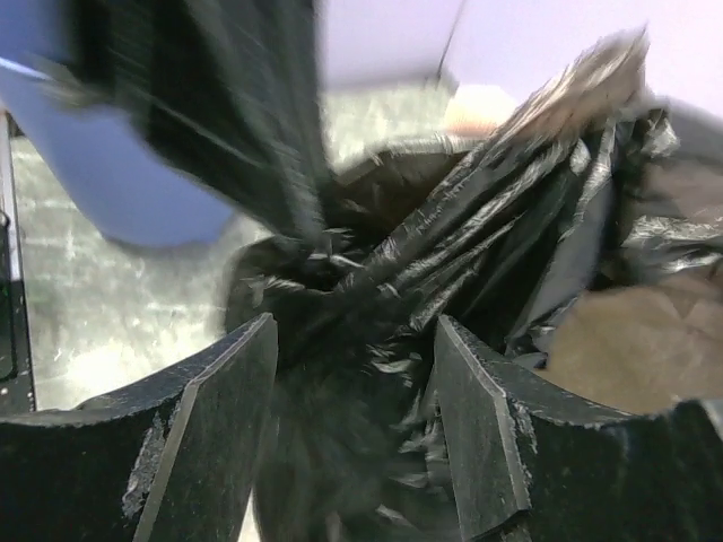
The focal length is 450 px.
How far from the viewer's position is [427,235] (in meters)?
0.126

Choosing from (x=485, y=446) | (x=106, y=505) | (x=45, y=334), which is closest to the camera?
(x=106, y=505)

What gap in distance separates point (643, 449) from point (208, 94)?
0.453ft

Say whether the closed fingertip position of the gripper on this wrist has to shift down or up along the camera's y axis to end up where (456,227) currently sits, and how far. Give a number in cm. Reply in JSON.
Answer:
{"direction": "up", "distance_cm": 3.0}

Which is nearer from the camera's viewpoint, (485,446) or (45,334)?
(485,446)

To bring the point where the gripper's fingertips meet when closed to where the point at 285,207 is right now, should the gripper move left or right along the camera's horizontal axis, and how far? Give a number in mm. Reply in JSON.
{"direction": "left", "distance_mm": 22}

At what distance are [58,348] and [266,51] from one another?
0.490 metres

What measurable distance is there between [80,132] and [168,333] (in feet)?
0.767

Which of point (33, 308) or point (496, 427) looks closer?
point (496, 427)

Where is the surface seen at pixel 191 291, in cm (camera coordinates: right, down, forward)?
(-21.7, 2.8, 53.7)

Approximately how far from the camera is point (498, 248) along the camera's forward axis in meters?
0.130

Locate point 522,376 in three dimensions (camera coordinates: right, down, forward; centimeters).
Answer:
(3.1, 2.2, 9.1)

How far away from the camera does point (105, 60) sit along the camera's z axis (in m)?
0.136

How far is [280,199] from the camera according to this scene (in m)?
0.143

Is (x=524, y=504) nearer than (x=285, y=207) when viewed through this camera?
Yes

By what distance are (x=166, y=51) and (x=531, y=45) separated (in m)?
0.695

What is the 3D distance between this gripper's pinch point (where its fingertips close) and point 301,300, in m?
0.020

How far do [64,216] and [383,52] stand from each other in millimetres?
576

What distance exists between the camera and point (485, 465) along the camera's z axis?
83 millimetres

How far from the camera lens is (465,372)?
100 millimetres

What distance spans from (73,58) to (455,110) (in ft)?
1.012

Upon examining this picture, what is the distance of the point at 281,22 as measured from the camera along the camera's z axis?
4.85 inches

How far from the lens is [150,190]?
17.61 inches

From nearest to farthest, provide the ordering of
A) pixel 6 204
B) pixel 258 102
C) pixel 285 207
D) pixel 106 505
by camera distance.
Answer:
pixel 106 505 → pixel 258 102 → pixel 285 207 → pixel 6 204

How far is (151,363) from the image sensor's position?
485 millimetres

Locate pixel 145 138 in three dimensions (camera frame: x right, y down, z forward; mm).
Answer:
(-77, -44, 150)

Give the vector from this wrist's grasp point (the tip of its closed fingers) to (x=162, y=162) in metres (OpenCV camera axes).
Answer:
(-0.068, -0.056, 0.006)
